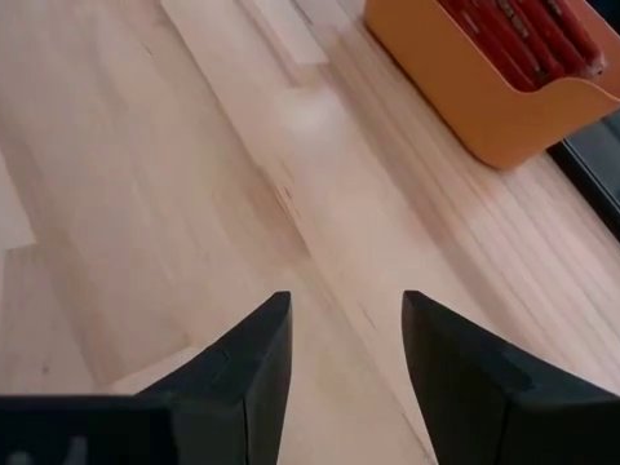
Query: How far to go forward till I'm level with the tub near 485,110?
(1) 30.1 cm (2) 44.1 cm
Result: 1
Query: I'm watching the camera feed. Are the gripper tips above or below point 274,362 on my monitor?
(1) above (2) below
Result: 1
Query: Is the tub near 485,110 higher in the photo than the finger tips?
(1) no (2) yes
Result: 2
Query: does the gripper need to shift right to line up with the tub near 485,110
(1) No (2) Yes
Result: 2
